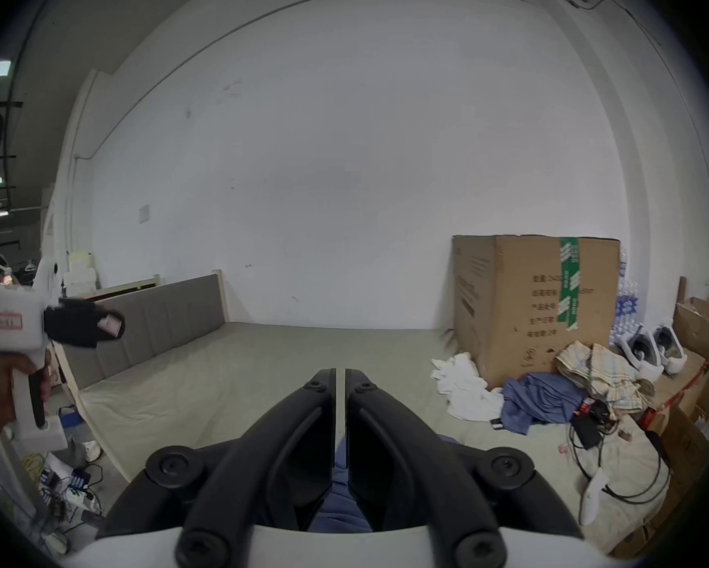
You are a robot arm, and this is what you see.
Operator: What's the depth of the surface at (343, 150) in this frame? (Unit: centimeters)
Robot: It's roughly 116.6 cm from the lens.
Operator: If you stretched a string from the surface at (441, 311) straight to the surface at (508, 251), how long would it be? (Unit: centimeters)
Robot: My estimate is 72.1 cm.
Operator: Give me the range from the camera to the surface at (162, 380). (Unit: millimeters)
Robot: About 695 mm.
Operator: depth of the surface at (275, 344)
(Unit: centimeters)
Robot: It's roughly 112.3 cm from the lens.
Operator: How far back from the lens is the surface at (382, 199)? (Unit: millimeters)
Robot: That's 1178 mm.
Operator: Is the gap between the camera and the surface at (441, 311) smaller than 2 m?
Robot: Yep
